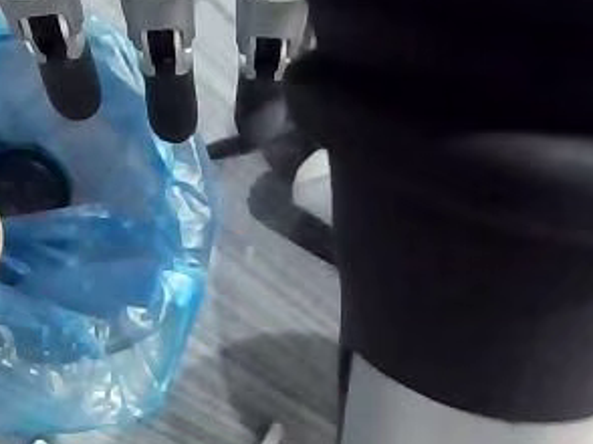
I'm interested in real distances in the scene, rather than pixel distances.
The Euclidean distance from the spot at pixel 557,438 to the spot at pixel 420,342 measures 21 millimeters.
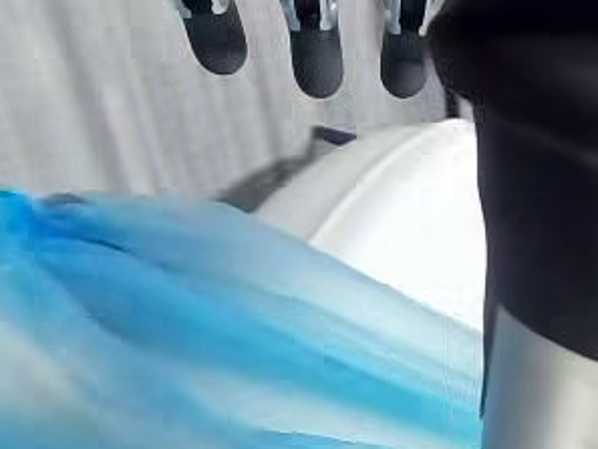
The Euclidean distance from the spot at pixel 548,178 to the spot at pixel 534,244 measures 9 millimeters.
